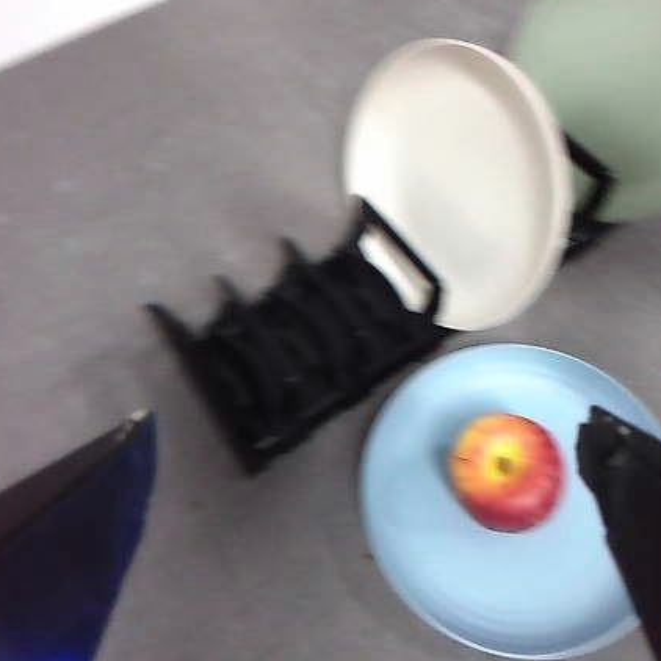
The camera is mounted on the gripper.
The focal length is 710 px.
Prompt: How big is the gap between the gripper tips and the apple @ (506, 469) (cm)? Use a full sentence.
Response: Measured at the fingertips, my distance to the apple @ (506, 469) is 32.6 cm.

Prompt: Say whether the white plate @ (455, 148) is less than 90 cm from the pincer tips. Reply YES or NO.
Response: YES

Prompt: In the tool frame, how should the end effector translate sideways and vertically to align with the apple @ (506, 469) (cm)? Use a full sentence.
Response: To line the gripper up with the apple @ (506, 469) in its own frame, it should move 8.3 cm to the right and 18.4 cm down.

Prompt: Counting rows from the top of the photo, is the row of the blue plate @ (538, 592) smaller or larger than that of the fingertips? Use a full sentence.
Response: The row number is larger for the blue plate @ (538, 592).

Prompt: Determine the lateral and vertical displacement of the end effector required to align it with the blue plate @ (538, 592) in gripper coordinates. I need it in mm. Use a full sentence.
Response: To line the gripper up with the blue plate @ (538, 592) in its own frame, it should move 105 mm to the right and 262 mm down.

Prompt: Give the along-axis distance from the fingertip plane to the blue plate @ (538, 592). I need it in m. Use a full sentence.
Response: The remaining forward travel before the fingers are even with the blue plate @ (538, 592) is 0.237 m.

